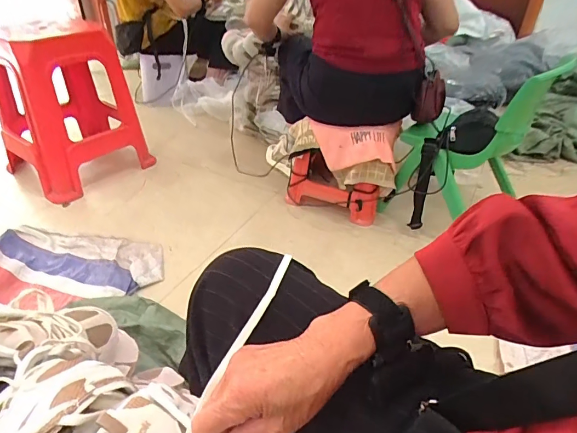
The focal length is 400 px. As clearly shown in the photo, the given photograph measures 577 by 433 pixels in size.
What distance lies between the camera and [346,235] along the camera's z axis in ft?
4.179

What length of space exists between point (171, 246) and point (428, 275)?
3.218 feet

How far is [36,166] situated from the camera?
1.374 meters

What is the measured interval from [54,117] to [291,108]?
827mm

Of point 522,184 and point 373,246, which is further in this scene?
point 522,184

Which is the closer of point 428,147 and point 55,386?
point 55,386

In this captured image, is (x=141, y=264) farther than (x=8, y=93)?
No

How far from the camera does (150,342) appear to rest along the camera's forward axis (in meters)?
0.826

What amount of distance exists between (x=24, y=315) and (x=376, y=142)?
0.938 meters

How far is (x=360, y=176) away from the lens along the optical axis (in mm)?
1186

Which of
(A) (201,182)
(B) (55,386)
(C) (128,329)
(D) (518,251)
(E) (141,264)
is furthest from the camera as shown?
(A) (201,182)

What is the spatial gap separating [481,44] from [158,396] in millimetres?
2201

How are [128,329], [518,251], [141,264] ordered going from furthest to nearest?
[141,264] → [128,329] → [518,251]

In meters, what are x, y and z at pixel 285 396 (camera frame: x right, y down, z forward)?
(-0.002, 0.137, 0.306)

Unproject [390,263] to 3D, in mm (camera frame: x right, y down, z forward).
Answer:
(316, 148, 1265)

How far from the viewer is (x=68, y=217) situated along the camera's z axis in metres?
1.377

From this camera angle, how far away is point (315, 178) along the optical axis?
4.903ft

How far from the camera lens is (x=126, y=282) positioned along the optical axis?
103.9 cm

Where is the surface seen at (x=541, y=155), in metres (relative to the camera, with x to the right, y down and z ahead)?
(0.970, -0.234, 1.586)

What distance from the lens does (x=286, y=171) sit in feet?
4.948

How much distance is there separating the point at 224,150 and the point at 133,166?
366mm

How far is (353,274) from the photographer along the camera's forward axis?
50.16 inches

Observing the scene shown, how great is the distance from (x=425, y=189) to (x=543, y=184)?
0.660 m
